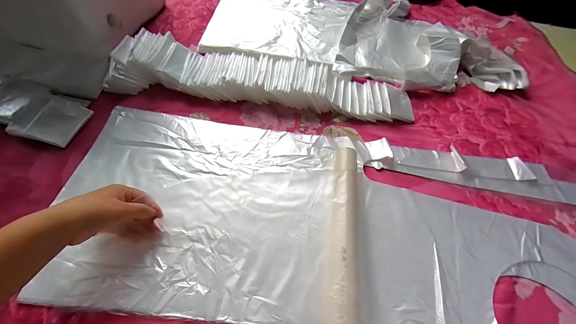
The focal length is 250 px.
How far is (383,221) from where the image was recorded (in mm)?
393

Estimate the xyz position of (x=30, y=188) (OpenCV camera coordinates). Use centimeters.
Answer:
(-39.4, 4.0, 37.8)

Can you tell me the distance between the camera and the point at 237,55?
503mm

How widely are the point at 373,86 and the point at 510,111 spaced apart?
0.30m

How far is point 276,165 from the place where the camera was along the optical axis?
0.43 meters

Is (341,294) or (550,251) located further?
(550,251)

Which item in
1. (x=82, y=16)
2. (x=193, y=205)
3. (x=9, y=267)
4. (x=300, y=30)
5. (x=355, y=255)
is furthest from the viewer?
(x=300, y=30)

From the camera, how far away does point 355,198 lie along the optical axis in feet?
1.25

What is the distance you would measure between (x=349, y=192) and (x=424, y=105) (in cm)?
30.4

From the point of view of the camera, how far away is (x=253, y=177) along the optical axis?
0.42m

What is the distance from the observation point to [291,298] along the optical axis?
1.079 ft

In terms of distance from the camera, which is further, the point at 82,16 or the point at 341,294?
the point at 82,16

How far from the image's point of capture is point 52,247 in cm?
26.2

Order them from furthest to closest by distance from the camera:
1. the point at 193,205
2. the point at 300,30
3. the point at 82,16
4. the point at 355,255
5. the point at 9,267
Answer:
1. the point at 300,30
2. the point at 82,16
3. the point at 193,205
4. the point at 355,255
5. the point at 9,267

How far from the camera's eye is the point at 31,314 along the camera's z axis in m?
0.30

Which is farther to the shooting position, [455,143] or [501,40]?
[501,40]

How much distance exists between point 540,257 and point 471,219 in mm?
104

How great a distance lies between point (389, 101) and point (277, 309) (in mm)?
422

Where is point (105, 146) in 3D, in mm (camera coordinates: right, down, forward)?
(-310, -26, 420)

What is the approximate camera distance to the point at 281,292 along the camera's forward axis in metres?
0.33

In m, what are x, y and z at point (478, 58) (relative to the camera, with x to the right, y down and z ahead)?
(0.448, -0.243, 0.580)

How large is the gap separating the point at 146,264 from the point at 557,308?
0.57 meters
